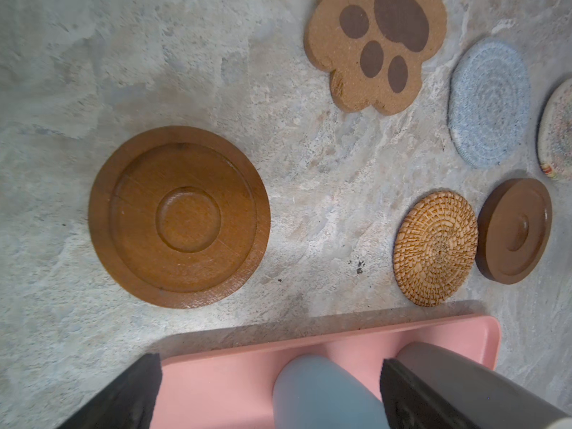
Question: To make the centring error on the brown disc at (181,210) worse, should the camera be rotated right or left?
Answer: right

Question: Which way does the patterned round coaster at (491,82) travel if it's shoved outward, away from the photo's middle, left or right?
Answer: right

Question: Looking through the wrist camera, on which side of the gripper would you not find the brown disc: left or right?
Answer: right

